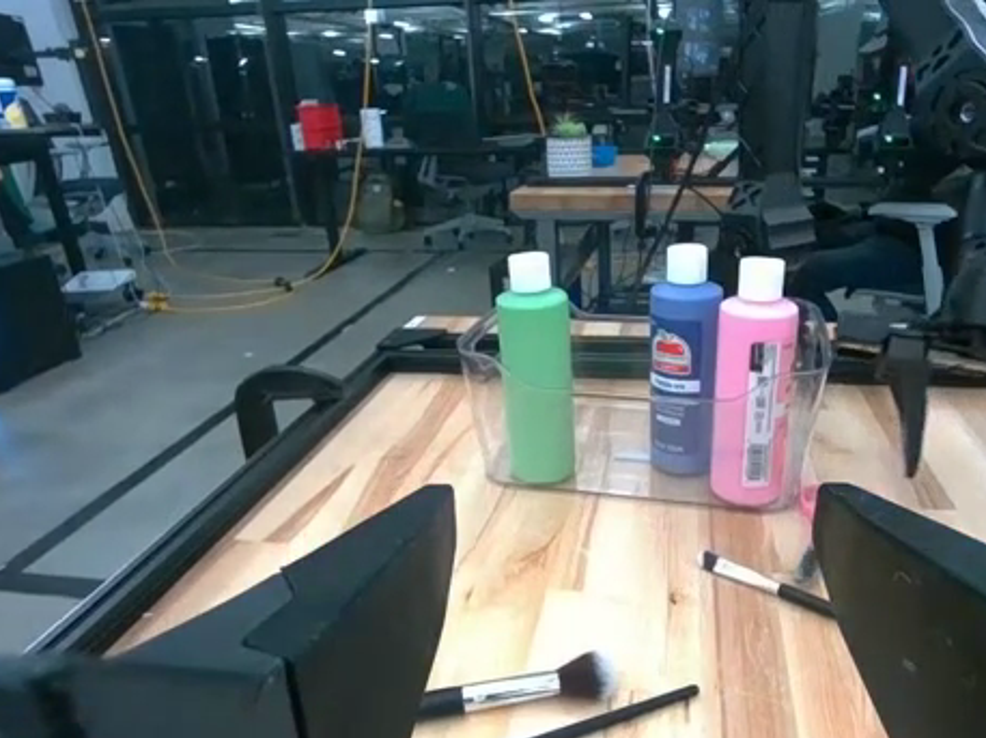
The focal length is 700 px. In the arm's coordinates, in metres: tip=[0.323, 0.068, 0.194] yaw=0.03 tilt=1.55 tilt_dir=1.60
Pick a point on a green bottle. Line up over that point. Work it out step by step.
Green bottle: at (532, 304)
Where the gripper would land: below the image
Offset right in the image ≈ -0.048 m
Offset up in the image ≈ 0.351 m
Image right, in the arm's axes = (cos(yaw), sin(yaw)) = (cos(0.03), sin(0.03)) = (1.000, 0.030)
Image up, in the arm's axes = (-sin(yaw), cos(yaw)) = (-0.030, 1.000)
Move = offset right × image right + offset up × image up = -0.048 × (1.000, 0.030) + 0.351 × (-0.030, 1.000) = (-0.059, 0.350) m
New position = tip + move = (0.323, 0.068) + (-0.059, 0.350) = (0.264, 0.418) m
Length of the move = √((-0.059)² + 0.350²) = 0.355 m
Lined up before the move (within 0.02 m)? 0.355 ≥ 0.02, so no
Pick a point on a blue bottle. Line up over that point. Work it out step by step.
Blue bottle: at (687, 297)
Where the gripper would land: below the image
Offset right in the image ≈ 0.052 m
Offset up in the image ≈ 0.343 m
Image right, in the arm's axes = (cos(yaw), sin(yaw)) = (cos(0.03), sin(0.03)) = (1.000, 0.030)
Image up, in the arm's axes = (-sin(yaw), cos(yaw)) = (-0.030, 1.000)
Move = offset right × image right + offset up × image up = 0.052 × (1.000, 0.030) + 0.343 × (-0.030, 1.000) = (0.042, 0.345) m
New position = tip + move = (0.323, 0.068) + (0.042, 0.345) = (0.365, 0.413) m
Length of the move = √(0.042² + 0.345²) = 0.348 m
Lined up before the move (within 0.02 m)? 0.348 ≥ 0.02, so no
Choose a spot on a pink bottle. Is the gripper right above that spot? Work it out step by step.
Pink bottle: at (758, 315)
Where the gripper would land: below the image
Offset right in the image ≈ 0.092 m
Offset up in the image ≈ 0.318 m
Image right, in the arm's axes = (cos(yaw), sin(yaw)) = (cos(0.03), sin(0.03)) = (1.000, 0.030)
Image up, in the arm's axes = (-sin(yaw), cos(yaw)) = (-0.030, 1.000)
Move = offset right × image right + offset up × image up = 0.092 × (1.000, 0.030) + 0.318 × (-0.030, 1.000) = (0.082, 0.321) m
New position = tip + move = (0.323, 0.068) + (0.082, 0.321) = (0.405, 0.389) m
Length of the move = √(0.082² + 0.321²) = 0.331 m
Lined up (within 0.02 m)? 0.331 ≥ 0.02, so no
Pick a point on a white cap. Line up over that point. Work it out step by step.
White cap: at (758, 270)
Where the gripper would land: below the image
Offset right in the image ≈ 0.095 m
Offset up in the image ≈ 0.334 m
Image right, in the arm's axes = (cos(yaw), sin(yaw)) = (cos(0.03), sin(0.03)) = (1.000, 0.030)
Image up, in the arm's axes = (-sin(yaw), cos(yaw)) = (-0.030, 1.000)
Move = offset right × image right + offset up × image up = 0.095 × (1.000, 0.030) + 0.334 × (-0.030, 1.000) = (0.085, 0.337) m
New position = tip + move = (0.323, 0.068) + (0.085, 0.337) = (0.408, 0.405) m
Length of the move = √(0.085² + 0.337²) = 0.348 m
Lined up before the move (within 0.02 m)? 0.348 ≥ 0.02, so no
